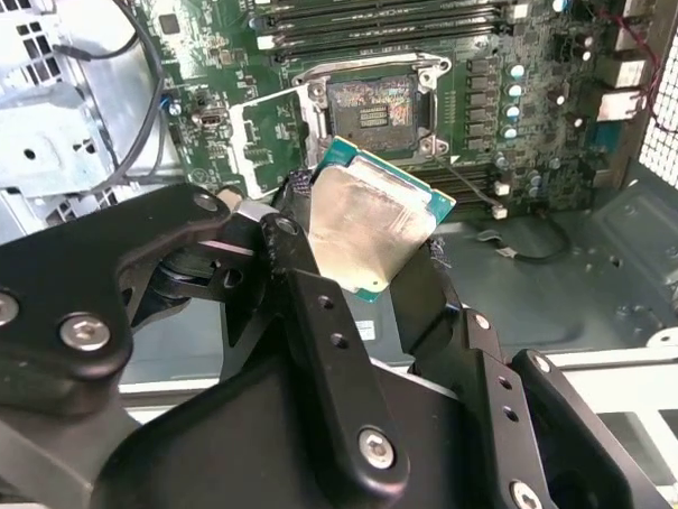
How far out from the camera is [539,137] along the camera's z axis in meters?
0.313

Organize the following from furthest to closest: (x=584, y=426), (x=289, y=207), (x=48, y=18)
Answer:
(x=48, y=18) → (x=289, y=207) → (x=584, y=426)

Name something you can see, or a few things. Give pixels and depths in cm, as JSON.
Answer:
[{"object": "cpu", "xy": [370, 222], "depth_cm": 14.3}]

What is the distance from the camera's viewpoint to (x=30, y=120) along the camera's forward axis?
0.734ft

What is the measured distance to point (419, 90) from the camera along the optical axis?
0.291 meters

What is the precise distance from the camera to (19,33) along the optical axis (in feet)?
0.850

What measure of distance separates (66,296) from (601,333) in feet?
0.848

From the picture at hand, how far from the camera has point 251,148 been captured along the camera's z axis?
0.318 m

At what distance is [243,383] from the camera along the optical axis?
0.229 feet

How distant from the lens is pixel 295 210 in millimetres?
135

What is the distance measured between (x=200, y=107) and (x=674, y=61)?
0.927ft

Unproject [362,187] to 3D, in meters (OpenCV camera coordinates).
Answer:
(0.007, -0.020, 0.135)

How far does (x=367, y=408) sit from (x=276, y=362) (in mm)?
18

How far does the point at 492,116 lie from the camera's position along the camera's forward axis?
30.4 centimetres

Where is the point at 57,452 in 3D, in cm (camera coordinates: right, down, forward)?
(-3.5, 2.4, 5.4)

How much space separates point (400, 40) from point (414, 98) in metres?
0.036

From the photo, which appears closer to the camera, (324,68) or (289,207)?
(289,207)

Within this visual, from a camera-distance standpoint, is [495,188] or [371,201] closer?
[371,201]
